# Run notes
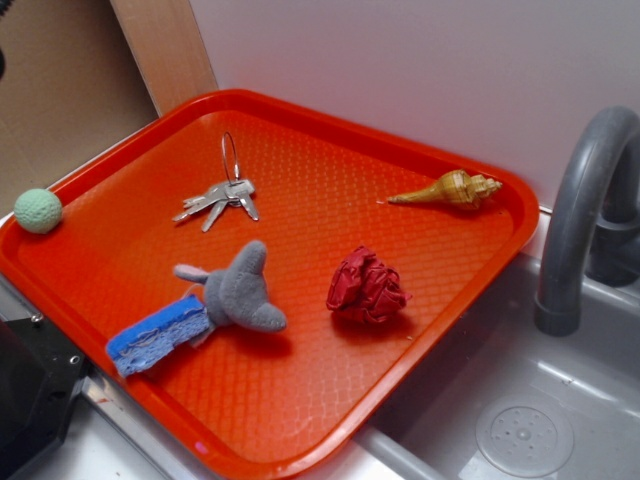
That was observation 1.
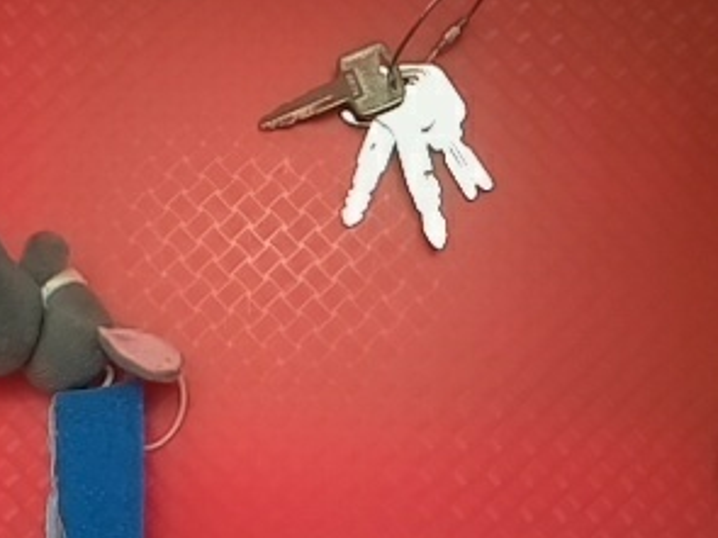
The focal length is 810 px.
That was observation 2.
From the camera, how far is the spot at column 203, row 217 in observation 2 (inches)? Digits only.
10.4
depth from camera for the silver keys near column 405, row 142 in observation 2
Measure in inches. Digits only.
10.9
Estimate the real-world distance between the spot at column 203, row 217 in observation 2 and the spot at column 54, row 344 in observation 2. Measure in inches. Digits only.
2.7
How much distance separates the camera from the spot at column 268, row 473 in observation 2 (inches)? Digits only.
9.8
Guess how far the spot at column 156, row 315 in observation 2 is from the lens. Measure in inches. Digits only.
10.0
